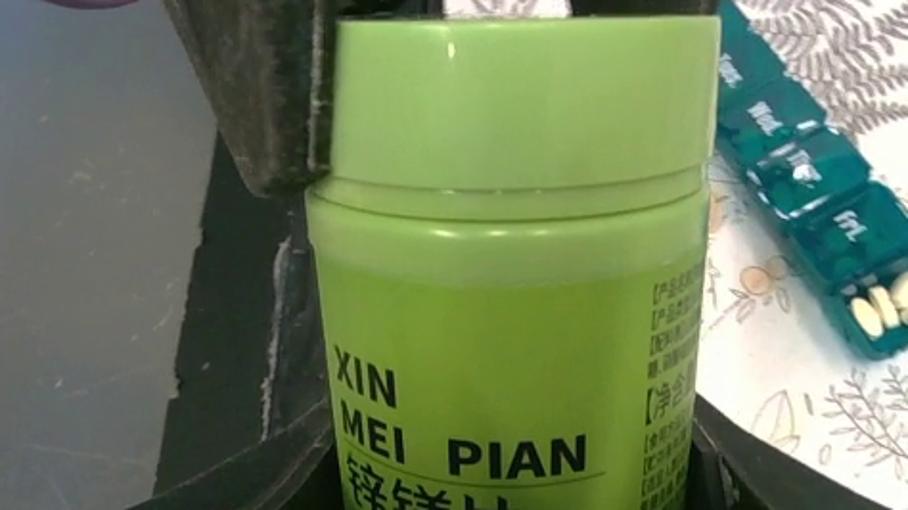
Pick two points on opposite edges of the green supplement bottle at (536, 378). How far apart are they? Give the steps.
Real size: about 4.3 cm
Edge pixels: (330, 378), (694, 378)
Apparent size = 694 - 330 = 364 px
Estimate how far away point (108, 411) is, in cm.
36.5
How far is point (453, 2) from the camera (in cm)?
40.0
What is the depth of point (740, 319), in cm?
29.5
